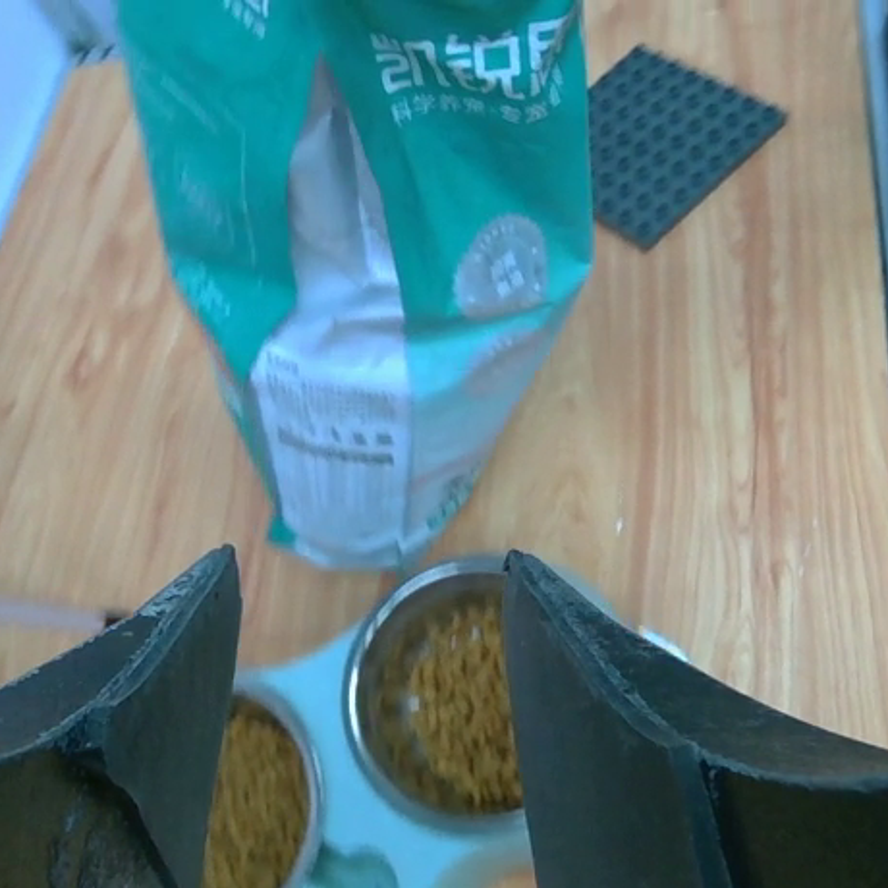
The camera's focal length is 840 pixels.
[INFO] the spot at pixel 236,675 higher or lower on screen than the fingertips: Lower.
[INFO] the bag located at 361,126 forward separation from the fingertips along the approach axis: 153 millimeters.
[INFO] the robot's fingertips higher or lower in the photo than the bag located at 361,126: Lower.
